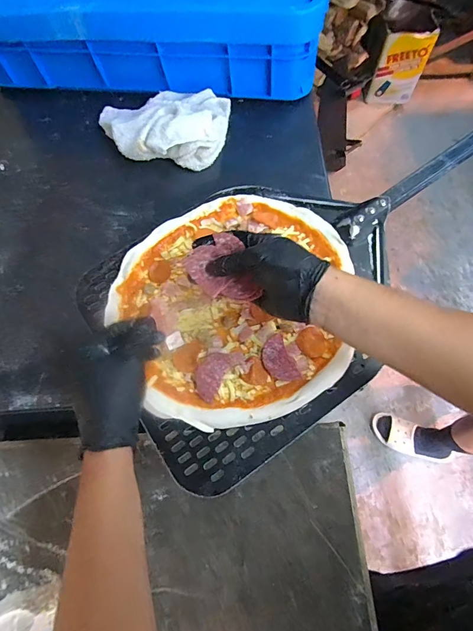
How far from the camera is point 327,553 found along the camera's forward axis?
497mm

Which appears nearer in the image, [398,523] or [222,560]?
[222,560]

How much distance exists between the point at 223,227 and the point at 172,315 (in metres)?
0.15

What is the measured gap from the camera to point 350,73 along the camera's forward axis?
1763 millimetres

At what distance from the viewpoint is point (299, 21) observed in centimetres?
51.6

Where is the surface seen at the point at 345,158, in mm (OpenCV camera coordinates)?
(557, -801, 1866)

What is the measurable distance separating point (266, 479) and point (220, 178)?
1.542 feet

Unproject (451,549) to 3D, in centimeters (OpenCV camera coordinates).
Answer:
(75.8, 82.5, 128.9)

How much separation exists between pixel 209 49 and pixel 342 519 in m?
0.72

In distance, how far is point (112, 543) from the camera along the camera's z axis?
30.0cm

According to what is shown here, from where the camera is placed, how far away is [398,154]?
1.97m

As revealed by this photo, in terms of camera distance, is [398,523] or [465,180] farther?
[465,180]

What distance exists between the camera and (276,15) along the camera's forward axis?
0.52 metres

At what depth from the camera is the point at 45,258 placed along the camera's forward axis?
1.795 feet

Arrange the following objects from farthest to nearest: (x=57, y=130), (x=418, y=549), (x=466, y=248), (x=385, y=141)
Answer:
(x=385, y=141)
(x=466, y=248)
(x=418, y=549)
(x=57, y=130)

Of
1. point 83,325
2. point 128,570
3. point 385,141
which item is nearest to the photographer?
point 128,570

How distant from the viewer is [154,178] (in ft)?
1.95

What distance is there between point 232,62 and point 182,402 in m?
0.53

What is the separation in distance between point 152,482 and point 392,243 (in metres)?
1.50

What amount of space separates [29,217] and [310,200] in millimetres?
441

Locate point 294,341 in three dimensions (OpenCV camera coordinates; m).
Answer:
(0.072, 0.032, 0.456)

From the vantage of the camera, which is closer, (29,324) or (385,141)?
(29,324)

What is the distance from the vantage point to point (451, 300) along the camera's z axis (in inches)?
64.43
